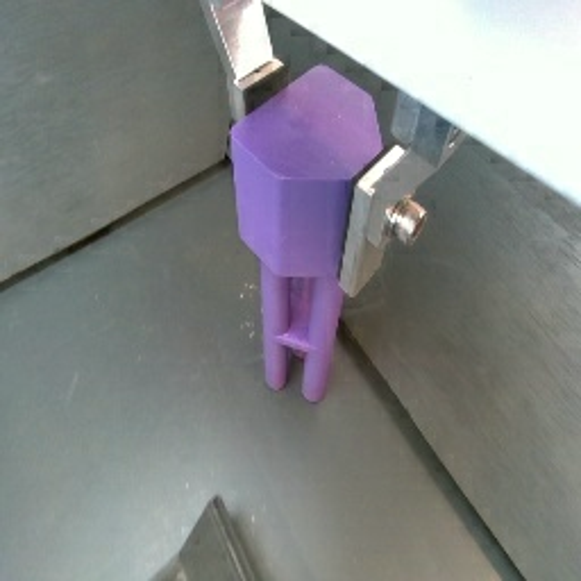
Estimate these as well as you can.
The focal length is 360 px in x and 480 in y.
Prompt: How far from the camera would you say the point at 175,321 is? Answer in a sentence.
Response: Measured from the camera, the point at 175,321 is 26.9 cm away.

Prompt: For this image, is the camera closer to the point at 450,377 or not, when compared with the point at 57,19?
Response: yes

Prompt: Report the depth value at the point at 305,411. Answer in a sentence.
Response: The scene depth at the point at 305,411 is 24.0 cm.

